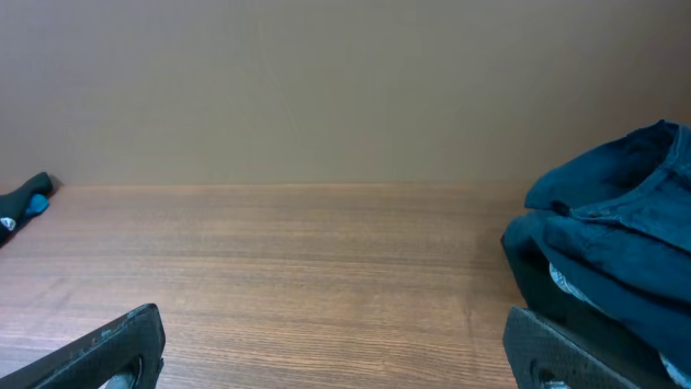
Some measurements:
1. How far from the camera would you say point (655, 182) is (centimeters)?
Approximately 30.2 centimeters.
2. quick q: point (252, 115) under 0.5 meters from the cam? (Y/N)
N.
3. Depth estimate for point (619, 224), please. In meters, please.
Approximately 0.263 meters.
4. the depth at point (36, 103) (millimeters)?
Approximately 637 millimeters.
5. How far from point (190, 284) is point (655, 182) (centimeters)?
Approximately 47.0 centimeters.
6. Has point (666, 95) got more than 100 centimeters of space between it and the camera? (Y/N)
N.
